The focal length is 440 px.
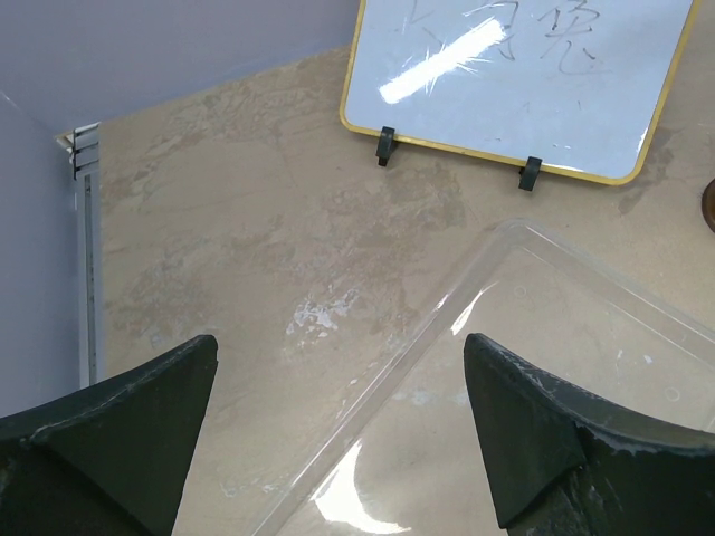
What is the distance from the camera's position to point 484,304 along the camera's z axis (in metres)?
0.40

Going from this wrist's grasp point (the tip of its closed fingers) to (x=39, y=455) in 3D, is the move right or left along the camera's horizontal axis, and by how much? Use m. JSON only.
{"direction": "left", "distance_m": 0.041}

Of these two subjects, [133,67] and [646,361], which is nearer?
[646,361]

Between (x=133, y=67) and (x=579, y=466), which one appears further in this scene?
(x=133, y=67)

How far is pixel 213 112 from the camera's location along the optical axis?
0.54m

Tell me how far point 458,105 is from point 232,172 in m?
0.26

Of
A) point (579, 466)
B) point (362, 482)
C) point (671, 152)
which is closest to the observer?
point (579, 466)

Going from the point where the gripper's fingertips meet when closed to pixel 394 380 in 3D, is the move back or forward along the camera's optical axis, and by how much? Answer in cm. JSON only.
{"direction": "forward", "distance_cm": 23.4}

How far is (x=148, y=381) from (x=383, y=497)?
30.1 cm

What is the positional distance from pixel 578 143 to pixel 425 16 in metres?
0.19

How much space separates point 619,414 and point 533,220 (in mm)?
373

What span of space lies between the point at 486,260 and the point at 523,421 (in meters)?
0.33

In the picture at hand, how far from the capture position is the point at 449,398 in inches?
14.60

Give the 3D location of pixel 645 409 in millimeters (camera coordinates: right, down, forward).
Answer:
(228, 111, 347)

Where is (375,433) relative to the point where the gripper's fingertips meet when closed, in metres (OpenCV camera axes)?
(0.019, 0.112, 0.219)

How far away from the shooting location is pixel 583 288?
392 millimetres

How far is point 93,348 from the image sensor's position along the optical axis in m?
0.45

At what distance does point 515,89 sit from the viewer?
41.4cm

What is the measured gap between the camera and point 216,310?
17.02 inches

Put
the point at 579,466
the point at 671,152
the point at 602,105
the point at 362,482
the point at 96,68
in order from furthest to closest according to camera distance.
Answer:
the point at 96,68, the point at 671,152, the point at 602,105, the point at 362,482, the point at 579,466

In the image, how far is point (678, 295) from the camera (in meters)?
0.38

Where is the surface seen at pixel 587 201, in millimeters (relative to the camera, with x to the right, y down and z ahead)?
(221, -69, 426)

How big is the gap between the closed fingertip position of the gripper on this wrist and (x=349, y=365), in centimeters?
25.3

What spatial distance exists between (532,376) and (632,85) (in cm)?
39.8

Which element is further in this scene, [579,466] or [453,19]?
[453,19]

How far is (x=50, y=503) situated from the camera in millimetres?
68

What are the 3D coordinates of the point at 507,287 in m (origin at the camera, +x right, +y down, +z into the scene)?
(0.134, 0.015, 0.402)
